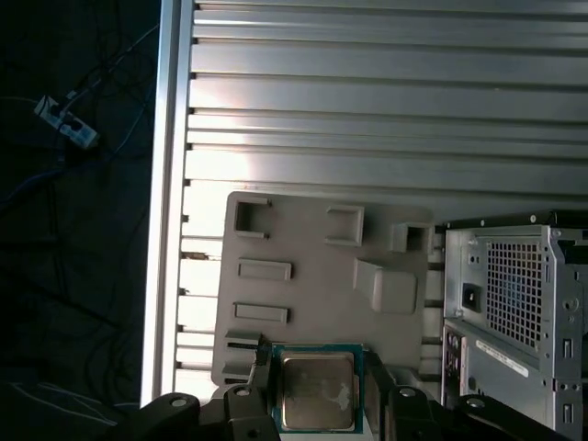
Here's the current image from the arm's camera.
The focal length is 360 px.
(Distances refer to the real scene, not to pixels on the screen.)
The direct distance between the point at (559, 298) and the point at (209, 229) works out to 31.2 cm.
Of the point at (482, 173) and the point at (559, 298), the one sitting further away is the point at (482, 173).
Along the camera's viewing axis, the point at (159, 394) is 39.4 cm out.
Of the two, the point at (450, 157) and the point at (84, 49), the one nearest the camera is the point at (450, 157).
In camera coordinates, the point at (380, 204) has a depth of 38.7 cm.
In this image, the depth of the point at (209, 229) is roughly 39.5 cm.
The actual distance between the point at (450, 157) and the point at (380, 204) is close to 9.4 cm.
